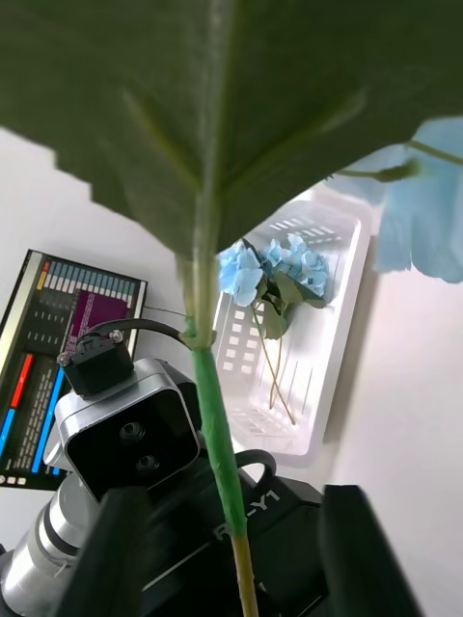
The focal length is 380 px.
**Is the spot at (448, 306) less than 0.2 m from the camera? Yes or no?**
No.

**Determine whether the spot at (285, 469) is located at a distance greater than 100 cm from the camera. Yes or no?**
No.

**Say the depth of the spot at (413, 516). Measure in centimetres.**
It's about 38.0 cm away.

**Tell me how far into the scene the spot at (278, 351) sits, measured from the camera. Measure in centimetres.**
That's 68.0 cm.

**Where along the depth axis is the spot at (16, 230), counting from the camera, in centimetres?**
Around 192.4 cm.

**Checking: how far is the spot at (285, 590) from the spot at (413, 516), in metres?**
Around 0.308 m.

